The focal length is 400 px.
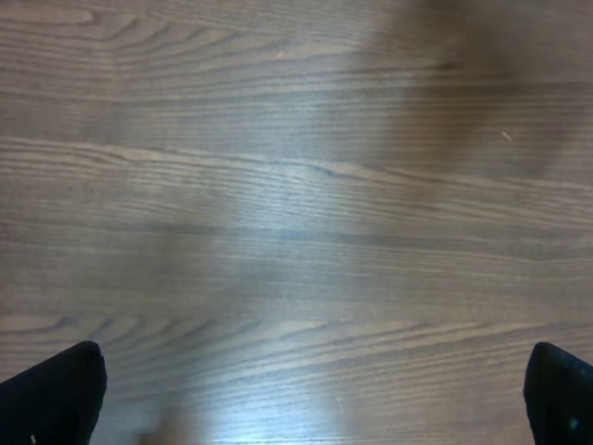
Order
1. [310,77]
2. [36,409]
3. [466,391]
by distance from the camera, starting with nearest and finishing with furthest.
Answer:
[36,409], [310,77], [466,391]

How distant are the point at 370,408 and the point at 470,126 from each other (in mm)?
322

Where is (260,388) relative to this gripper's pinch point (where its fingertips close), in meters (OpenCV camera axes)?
(-0.038, 0.132, 0.307)

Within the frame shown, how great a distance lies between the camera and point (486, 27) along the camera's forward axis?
43.4 centimetres

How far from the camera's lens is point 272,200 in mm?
401

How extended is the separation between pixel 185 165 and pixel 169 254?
0.087m

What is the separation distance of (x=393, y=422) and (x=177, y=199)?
0.322 metres

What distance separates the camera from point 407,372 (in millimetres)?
425

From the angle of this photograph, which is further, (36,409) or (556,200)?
(556,200)

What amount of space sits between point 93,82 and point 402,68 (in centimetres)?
30.5

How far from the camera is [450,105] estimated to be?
42.9 cm

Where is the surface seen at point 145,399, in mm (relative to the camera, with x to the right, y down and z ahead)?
(-145, 170, 386)

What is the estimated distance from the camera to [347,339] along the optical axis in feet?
1.361

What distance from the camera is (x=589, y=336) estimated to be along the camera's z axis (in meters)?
0.458

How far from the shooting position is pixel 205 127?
1.283 ft

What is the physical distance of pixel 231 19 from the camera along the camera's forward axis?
1.292 ft

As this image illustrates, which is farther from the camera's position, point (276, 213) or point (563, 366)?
point (276, 213)

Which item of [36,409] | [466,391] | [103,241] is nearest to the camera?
[36,409]

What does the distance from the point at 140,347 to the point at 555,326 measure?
1.485ft

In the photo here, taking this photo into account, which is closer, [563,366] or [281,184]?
[563,366]

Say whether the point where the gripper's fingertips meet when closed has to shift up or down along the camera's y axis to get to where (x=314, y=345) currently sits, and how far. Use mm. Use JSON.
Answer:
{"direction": "down", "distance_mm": 92}

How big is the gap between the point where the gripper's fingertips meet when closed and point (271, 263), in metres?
0.308

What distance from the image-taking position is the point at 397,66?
1.376 feet

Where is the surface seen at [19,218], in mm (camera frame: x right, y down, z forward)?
(-251, -4, 368)

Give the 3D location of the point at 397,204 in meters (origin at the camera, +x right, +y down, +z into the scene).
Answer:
(0.106, -0.019, 0.421)

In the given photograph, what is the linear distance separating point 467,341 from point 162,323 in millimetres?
322

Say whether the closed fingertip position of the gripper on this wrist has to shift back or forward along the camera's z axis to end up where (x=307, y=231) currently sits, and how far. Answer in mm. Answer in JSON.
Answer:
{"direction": "forward", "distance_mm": 312}
